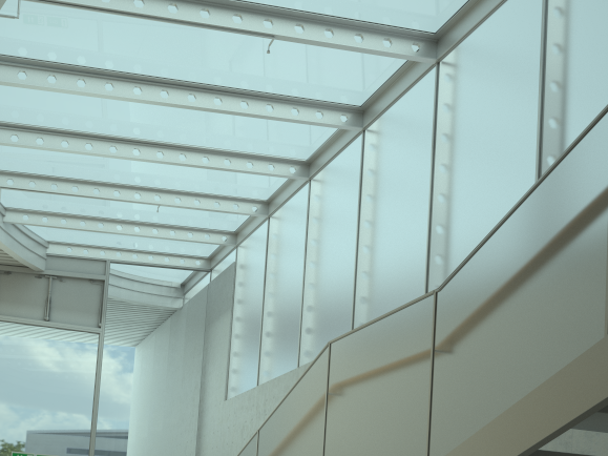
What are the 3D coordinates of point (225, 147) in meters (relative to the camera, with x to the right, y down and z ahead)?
(-1.03, -0.99, 12.03)

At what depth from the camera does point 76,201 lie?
1400 centimetres

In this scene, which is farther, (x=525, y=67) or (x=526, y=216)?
(x=525, y=67)

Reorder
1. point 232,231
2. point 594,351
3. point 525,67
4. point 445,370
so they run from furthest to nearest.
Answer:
point 232,231
point 525,67
point 445,370
point 594,351

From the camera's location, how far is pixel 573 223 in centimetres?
409

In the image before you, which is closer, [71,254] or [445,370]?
[445,370]

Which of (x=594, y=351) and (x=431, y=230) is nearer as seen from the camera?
(x=594, y=351)

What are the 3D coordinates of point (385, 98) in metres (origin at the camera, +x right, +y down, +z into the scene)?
(0.87, -1.34, 10.50)

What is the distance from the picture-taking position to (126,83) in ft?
33.2

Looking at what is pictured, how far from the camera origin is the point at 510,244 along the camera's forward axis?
452cm

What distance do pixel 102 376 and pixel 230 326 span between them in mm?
2654

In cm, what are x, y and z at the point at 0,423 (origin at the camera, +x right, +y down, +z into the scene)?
(-526, 329, 1485)

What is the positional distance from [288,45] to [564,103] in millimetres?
3235

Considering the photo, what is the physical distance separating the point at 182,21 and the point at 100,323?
8.62 m

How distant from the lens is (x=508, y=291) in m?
4.44

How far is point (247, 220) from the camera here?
1489 cm

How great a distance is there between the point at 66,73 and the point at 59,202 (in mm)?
4499

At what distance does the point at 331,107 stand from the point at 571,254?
706 cm

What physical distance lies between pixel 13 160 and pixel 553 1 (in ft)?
24.5

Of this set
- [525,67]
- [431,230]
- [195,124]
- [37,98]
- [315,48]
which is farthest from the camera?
[195,124]

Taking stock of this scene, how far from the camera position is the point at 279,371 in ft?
40.4

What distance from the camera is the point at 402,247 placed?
370 inches

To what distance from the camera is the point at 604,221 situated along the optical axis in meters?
3.90
